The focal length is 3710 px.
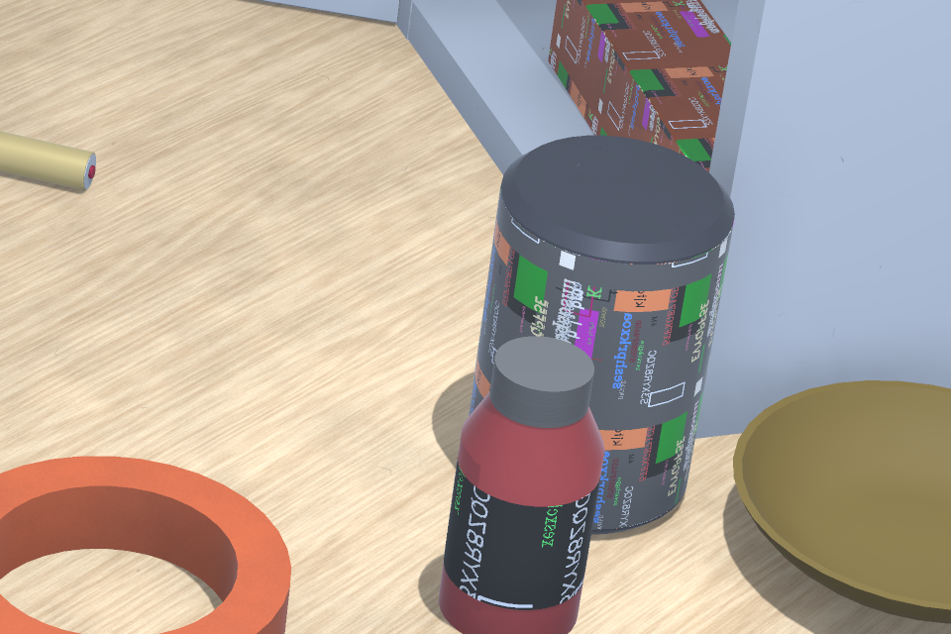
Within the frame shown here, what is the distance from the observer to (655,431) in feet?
3.847

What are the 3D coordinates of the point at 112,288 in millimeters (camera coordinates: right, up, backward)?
(-126, 10, -1283)

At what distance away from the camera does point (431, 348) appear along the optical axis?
1275 mm

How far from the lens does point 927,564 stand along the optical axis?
119.3 centimetres

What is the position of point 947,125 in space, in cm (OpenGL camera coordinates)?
(15.4, 6.3, -121.1)

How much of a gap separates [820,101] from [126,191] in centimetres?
28.2

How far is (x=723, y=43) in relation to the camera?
1.365 m

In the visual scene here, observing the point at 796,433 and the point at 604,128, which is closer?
the point at 796,433

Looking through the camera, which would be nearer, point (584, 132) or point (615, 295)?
point (615, 295)

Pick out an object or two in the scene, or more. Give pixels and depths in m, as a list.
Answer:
- can [616, 295]: 1.139 m

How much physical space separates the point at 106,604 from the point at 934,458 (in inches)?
11.37

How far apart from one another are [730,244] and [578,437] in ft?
0.414

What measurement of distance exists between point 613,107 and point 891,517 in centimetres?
21.9

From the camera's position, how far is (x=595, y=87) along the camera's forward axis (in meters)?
1.373

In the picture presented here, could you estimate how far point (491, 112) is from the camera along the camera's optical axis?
1.385 metres

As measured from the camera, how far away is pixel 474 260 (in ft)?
4.354

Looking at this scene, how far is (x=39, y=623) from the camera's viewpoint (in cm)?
108.1

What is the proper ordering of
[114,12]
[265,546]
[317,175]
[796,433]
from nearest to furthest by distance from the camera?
[265,546] < [796,433] < [317,175] < [114,12]
